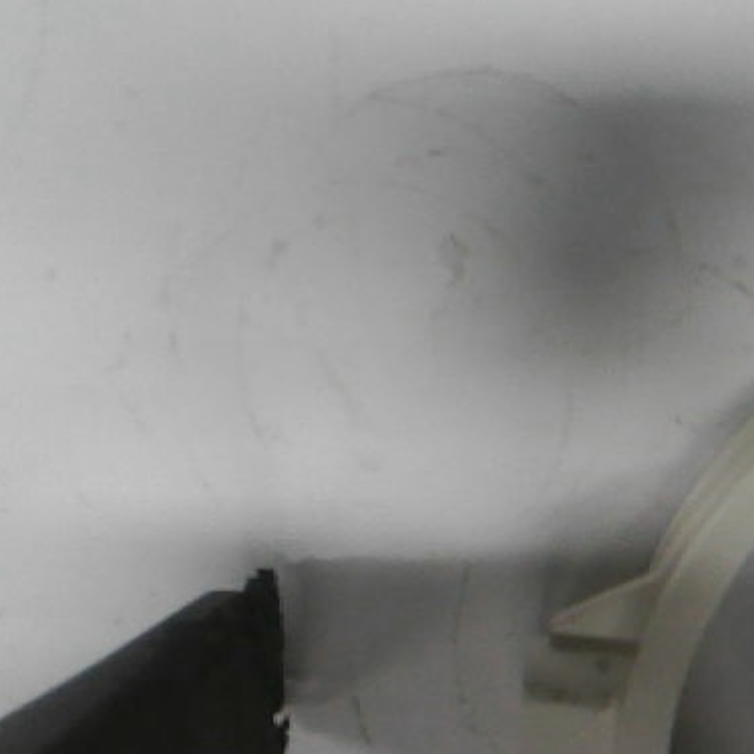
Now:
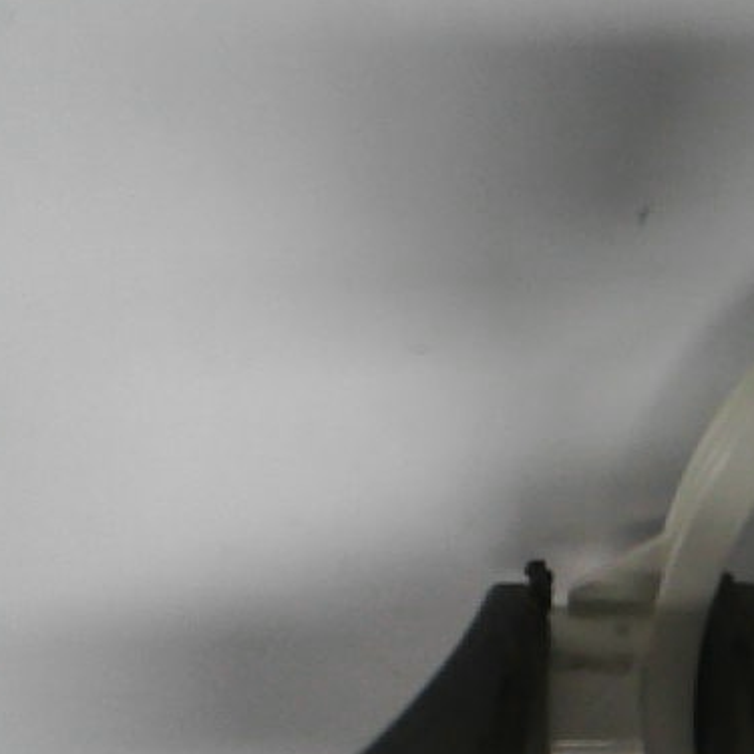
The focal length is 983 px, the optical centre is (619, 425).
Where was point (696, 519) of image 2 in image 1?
moved
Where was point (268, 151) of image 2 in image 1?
out of view
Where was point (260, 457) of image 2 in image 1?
out of view
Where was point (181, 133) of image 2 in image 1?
out of view
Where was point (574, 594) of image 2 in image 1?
on the gripper
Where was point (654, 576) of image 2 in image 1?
moved
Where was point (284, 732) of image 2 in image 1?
out of view
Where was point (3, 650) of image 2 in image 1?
out of view
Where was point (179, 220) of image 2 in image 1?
out of view
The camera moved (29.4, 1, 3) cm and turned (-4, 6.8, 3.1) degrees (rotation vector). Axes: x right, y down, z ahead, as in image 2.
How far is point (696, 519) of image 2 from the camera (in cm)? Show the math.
In image 1: it moved, so can't triangulate
Depth ≈ 11.4 cm
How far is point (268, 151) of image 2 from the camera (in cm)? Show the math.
In image 1: out of view, so can't triangulate
Depth ≈ 12.1 cm
